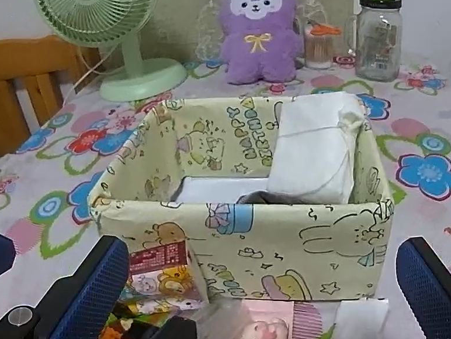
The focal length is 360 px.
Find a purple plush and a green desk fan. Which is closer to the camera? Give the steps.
Purple plush: at (259, 27), depth ≈ 59.6 cm
Green desk fan: at (100, 3), depth ≈ 48.1 cm
Depths: 48.1 < 59.6
Closer to the camera: green desk fan
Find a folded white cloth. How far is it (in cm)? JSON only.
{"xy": [314, 153], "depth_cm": 28.1}
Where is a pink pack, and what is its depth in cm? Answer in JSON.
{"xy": [265, 335], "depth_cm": 22.7}
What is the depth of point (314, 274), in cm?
23.3
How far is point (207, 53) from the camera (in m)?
0.756
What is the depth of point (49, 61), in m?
0.744
